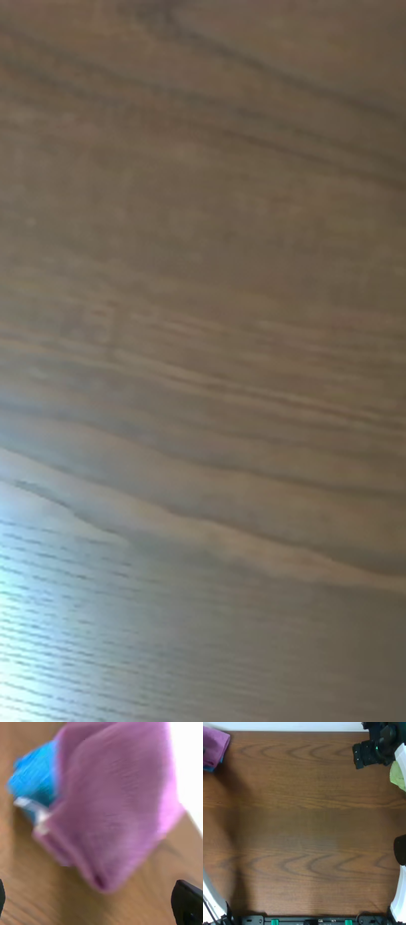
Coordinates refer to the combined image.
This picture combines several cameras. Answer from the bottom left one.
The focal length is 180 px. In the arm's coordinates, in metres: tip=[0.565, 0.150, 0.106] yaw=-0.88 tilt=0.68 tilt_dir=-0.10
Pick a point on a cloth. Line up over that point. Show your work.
Cloth: pixel (119, 806)
Where the gripper would land: (31, 854)
Gap right in the image ~ 0.059 m
Gap up in the image ~ 0.049 m
Image right, in the arm's axes = (cos(yaw), sin(yaw)) = (cos(-0.88), sin(-0.88)) = (0.637, -0.771)
Image up, in the arm's axes = (-sin(yaw), cos(yaw)) = (0.771, 0.637)
Move = gap right * image right + gap up * image up = 0.059 * (0.637, -0.771) + 0.049 * (0.771, 0.637) = (0.075, -0.014) m
Goal = tip + move = (0.565, 0.150) + (0.075, -0.014) = (0.640, 0.136) m
Length of the move = sqrt(0.075**2 + (-0.014)**2) = 0.076 m
Lined up before moving (within 0.02 m)? 0.076 >= 0.02, so no
